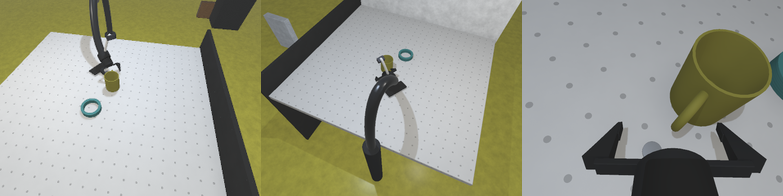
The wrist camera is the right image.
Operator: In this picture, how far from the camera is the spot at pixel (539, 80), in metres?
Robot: Depth: 0.220 m.
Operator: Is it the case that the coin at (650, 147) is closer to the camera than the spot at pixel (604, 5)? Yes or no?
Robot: yes
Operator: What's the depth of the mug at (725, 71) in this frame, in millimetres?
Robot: About 226 mm from the camera.
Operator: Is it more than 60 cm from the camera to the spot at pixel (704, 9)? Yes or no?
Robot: no
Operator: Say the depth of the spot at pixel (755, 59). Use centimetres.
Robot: Around 18.5 cm.
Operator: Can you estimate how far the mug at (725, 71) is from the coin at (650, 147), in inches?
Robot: About 5.4 in.
